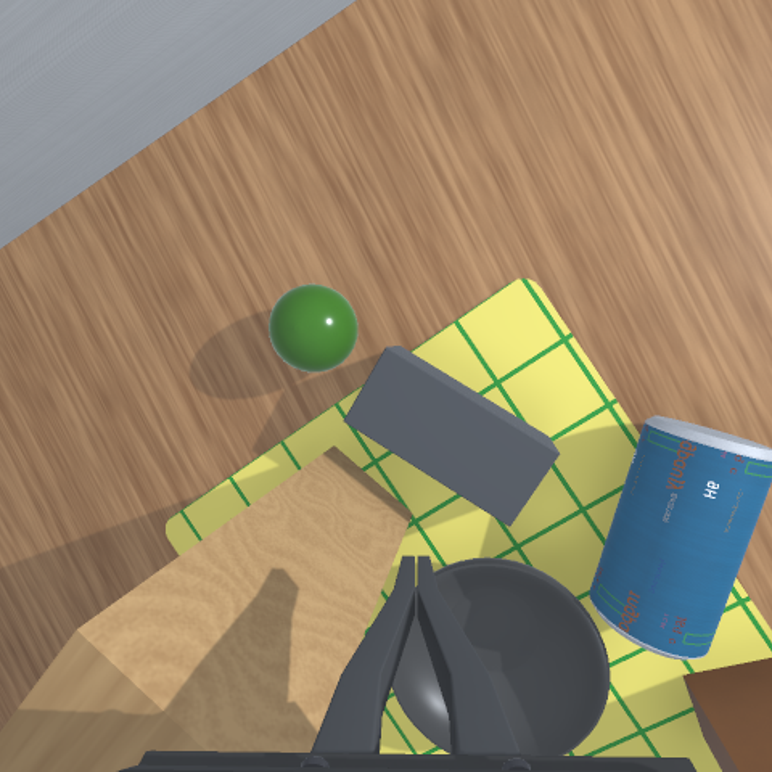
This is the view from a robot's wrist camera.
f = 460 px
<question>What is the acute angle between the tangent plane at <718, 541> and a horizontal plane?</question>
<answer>around 8°</answer>
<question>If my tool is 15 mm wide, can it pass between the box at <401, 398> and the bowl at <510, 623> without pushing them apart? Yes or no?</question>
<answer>yes</answer>
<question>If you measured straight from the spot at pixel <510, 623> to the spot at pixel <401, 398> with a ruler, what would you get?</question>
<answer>around 184 mm</answer>
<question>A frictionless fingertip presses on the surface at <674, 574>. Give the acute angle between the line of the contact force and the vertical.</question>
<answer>around 16°</answer>
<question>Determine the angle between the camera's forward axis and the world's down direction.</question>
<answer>around 14°</answer>
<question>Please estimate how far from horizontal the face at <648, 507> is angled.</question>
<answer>around 54°</answer>
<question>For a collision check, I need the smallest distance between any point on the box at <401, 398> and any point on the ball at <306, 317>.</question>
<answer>around 22 mm</answer>
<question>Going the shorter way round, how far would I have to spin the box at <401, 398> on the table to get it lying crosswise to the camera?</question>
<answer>around 30°</answer>
